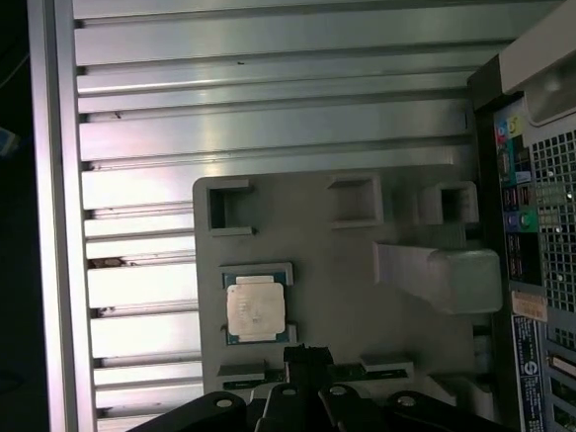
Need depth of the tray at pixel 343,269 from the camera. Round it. 31 centimetres
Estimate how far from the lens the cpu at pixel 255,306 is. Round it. 29 centimetres
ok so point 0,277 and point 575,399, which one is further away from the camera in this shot Point 0,277
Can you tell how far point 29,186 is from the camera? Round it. 110 centimetres
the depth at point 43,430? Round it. 110 centimetres
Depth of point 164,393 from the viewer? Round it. 31 centimetres
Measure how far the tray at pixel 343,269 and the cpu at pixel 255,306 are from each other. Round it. 8 centimetres
